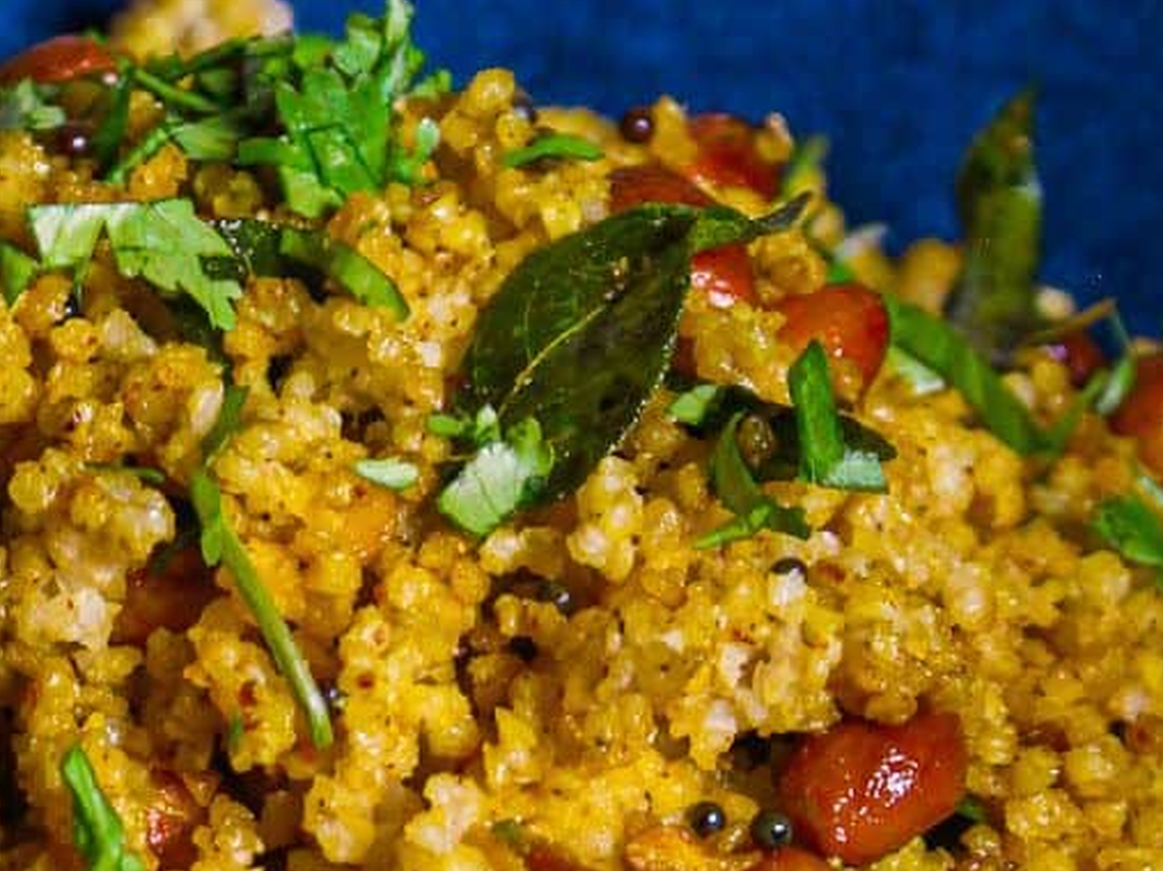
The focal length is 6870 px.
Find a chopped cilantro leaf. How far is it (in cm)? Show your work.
Position in the image: (251, 581)
Edges: (221, 402), (322, 750)
Apparent size = √((322 − 221)² + (750 − 402)²) = 362 px
Physical size ≈ 2.1 cm
Depth = focal length × physical size / apparent size = 6870 × 2.1 / 362 = 39.9 cm
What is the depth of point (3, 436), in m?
0.41
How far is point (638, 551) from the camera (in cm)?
39.9
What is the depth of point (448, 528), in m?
0.40
